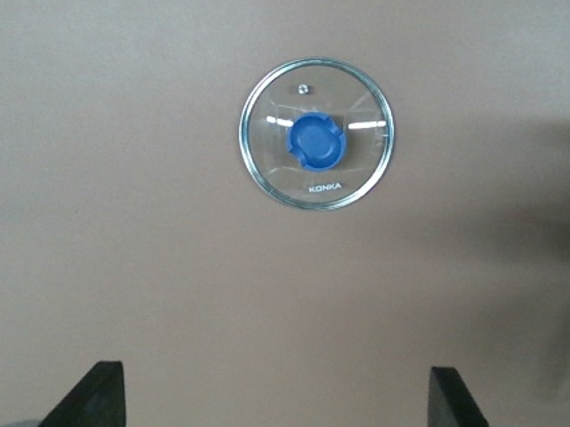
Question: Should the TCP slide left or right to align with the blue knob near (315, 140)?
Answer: right

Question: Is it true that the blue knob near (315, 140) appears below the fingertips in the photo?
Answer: no

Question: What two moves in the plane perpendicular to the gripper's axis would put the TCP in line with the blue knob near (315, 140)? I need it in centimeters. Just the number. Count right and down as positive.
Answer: [1.6, -9.1]

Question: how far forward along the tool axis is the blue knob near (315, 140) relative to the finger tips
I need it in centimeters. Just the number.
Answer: 37.4

